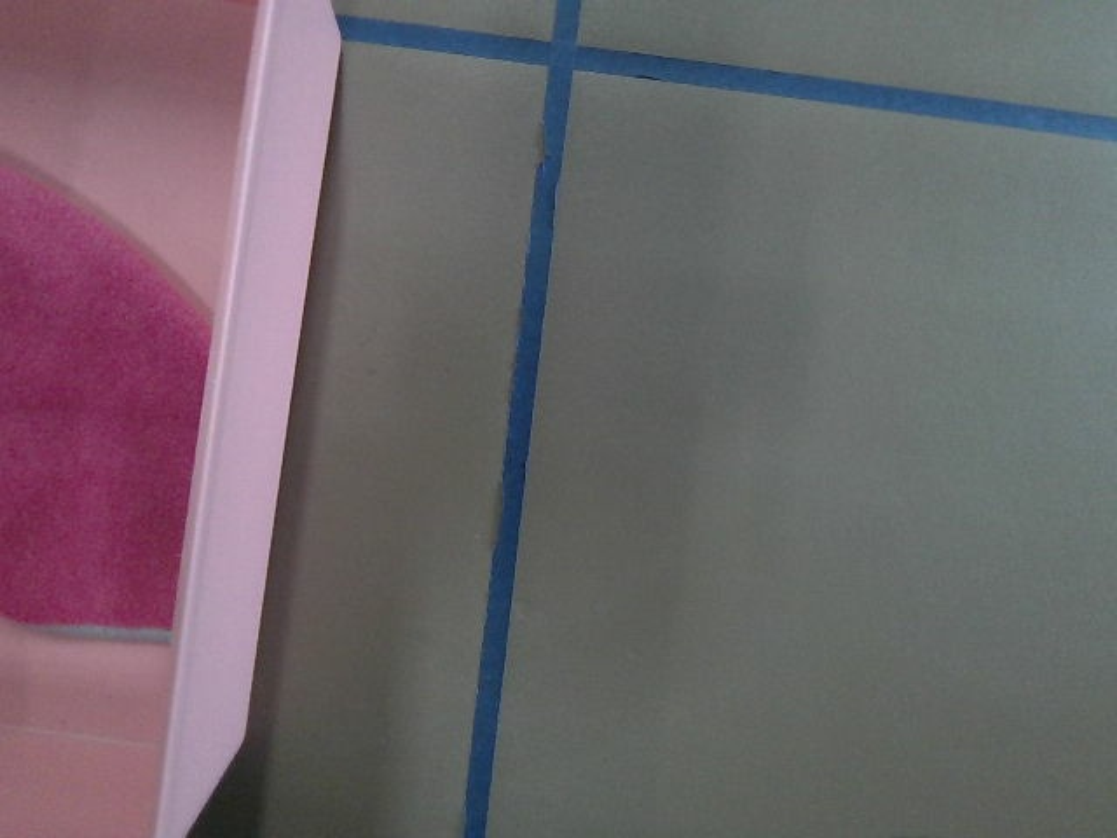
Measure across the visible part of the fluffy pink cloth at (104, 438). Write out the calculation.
Physical span ≈ 16.1 cm
Edges: (104, 226), (104, 624)
Span in the image = 624 - 226 = 398 px
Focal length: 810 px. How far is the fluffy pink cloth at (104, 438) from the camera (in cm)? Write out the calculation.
Distance from the camera = focal length · physical span / span in the image = 810 · 16.1 / 398 = 32.8 cm
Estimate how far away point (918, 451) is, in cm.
34.1
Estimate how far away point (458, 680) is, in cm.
33.4
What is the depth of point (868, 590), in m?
0.34
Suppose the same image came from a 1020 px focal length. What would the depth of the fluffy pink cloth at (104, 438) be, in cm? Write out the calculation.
Distance from the camera = focal length · physical span / span in the image = 1020 · 16.1 / 398 = 41.3 cm
